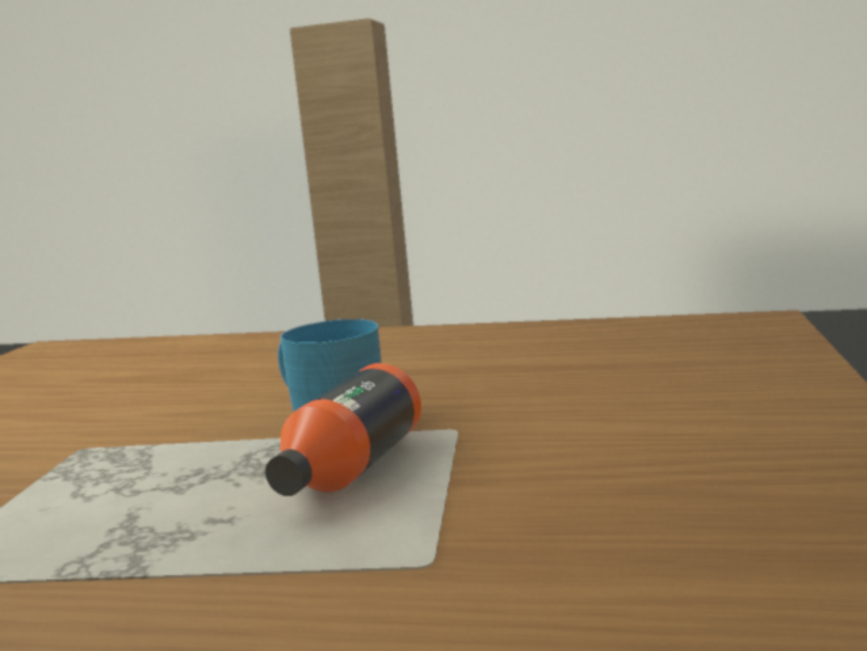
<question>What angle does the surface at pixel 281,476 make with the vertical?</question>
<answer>Around 0°</answer>
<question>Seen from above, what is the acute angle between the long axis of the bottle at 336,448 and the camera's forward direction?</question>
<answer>Around 24°</answer>
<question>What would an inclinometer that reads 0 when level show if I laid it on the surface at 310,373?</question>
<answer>Around 89°</answer>
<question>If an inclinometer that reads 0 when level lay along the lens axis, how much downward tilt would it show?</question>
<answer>Around 13°</answer>
